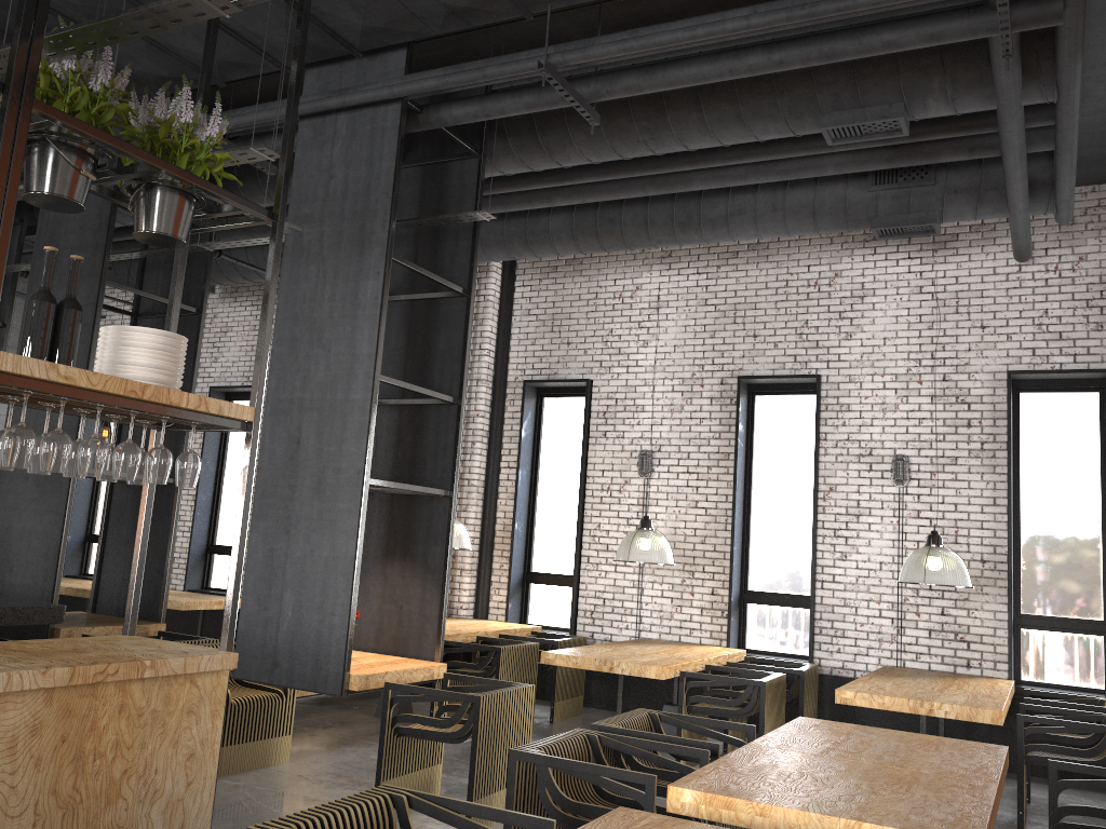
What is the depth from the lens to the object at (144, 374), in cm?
387.2
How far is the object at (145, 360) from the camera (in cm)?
388.4
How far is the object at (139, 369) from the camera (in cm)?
387.9
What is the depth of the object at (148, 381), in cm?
387.0
